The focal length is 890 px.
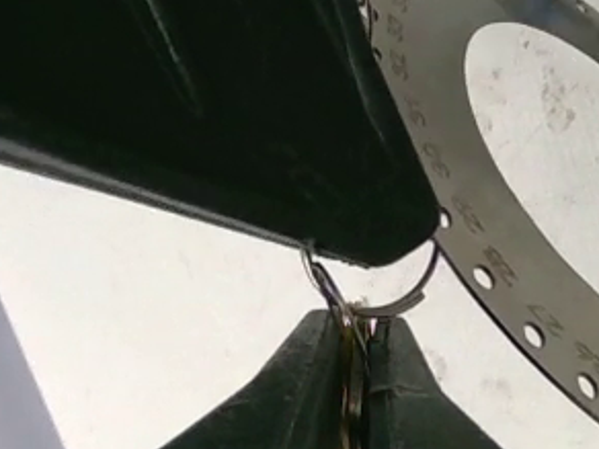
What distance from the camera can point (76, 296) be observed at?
57.3cm

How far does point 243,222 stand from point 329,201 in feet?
0.038

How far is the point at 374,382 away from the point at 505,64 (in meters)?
0.213

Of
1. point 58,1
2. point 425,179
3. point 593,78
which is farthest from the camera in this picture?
point 593,78

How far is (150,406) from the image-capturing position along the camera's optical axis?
563mm

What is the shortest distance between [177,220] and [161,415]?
149mm

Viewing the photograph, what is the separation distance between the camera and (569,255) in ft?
1.012

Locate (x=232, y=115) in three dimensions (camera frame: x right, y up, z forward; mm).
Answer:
(-8, 13, 108)

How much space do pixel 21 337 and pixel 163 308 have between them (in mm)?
190

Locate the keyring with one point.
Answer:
(593, 345)

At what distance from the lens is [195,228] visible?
0.459 metres

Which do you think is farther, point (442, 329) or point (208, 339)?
point (208, 339)

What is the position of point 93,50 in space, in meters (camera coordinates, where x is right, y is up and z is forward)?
(-0.022, 0.019, 0.100)

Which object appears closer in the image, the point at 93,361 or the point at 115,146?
the point at 115,146

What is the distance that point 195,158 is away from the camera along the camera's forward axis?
10.6cm

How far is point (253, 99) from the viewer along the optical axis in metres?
0.108

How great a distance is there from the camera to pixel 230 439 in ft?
0.300

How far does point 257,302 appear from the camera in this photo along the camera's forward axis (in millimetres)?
447
